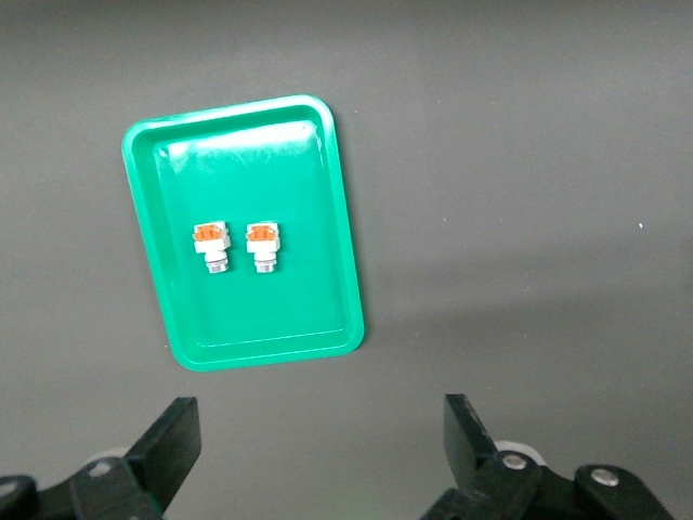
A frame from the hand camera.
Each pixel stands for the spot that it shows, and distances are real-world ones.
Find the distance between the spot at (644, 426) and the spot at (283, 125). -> They're about 65.3cm apart.
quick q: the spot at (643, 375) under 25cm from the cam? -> No
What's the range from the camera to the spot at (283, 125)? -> 52.4cm.
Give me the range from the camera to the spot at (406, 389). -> Somewhere near 59.7cm.
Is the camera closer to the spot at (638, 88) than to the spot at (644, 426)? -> Yes
